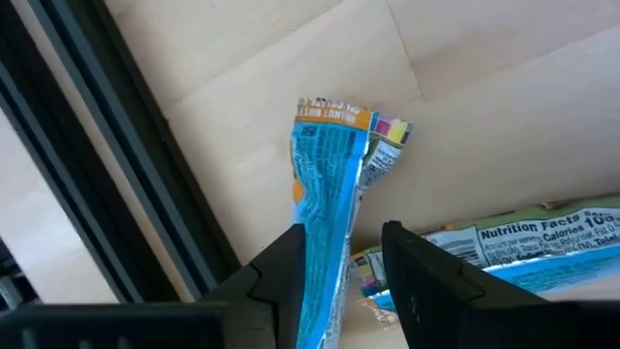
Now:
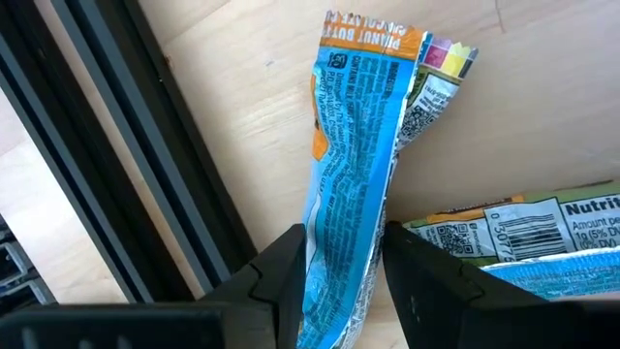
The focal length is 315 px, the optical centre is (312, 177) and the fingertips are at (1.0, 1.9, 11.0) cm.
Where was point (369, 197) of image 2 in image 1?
[336, 234]
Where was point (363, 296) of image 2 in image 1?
[336, 312]
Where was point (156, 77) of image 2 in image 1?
[158, 137]
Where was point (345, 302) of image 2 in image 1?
[320, 318]
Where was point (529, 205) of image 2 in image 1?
[457, 231]
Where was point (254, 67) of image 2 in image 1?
[239, 129]
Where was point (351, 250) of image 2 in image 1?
[323, 276]
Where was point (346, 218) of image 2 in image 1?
[318, 251]
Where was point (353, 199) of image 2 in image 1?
[323, 236]
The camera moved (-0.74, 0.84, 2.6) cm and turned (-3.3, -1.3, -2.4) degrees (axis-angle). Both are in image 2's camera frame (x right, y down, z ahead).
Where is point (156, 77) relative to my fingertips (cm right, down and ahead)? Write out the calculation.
Match in image 1: (158, 137)
Lens distortion: small
With the camera's turn undone = (158, 137) rotated by (3.3, 1.3, 2.4) degrees = (168, 113)
Shift in y = 113 - 77 = 36 px
Pixels from centre = 113 - 177 = -64 px
Depth = (focal length * move down - pixels from centre * move ahead) / shift = (315 * 0.84 - (-64) * 2.6) / 36 = (264.6 - (-166.4)) / 36 = 431 / 36 = 12.0 cm
Right of the camera = (x - centre x) * depth / focal length = (156 - 312) * 12.0 / 315 = -5.9 cm
Down from the camera = (y - centre y) * depth / focal length = (77 - 177) * 12.0 / 315 = -3.8 cm
From the fingertips = (right, down, depth) - fingertips = (-5.9, -3.8, 12.0) - (1.0, 1.9, 11.0) = (-6.9, -5.7, 1.0) cm
Between the fingers? no
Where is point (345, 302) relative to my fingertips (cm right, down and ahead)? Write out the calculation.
Match in image 1: (320, 318)
Lens distortion: small
With the camera's turn undone = (320, 318) rotated by (3.3, 1.3, 2.4) degrees = (321, 297)
Shift in x = 321 - 345 = -24 px
Pixels from centre = 321 - 312 = 9 px
Depth = (focal length * move right - pixels from centre * move ahead) / shift = (315 * (-0.74) - 9 * 2.6) / (-24) = (-233.1 - 23.4) / (-24) = -256.5 / (-24) = 10.7 cm
Right of the camera = (x - centre x) * depth / focal length = (345 - 312) * 10.7 / 315 = 1.1 cm
Down from the camera = (y - centre y) * depth / focal length = (302 - 177) * 10.7 / 315 = 4.2 cm
From the fingertips = (right, down, depth) - fingertips = (1.1, 4.2, 10.7) - (1.0, 1.9, 11.0) = (0.1, 2.3, -0.3) cm
Between the fingers? no
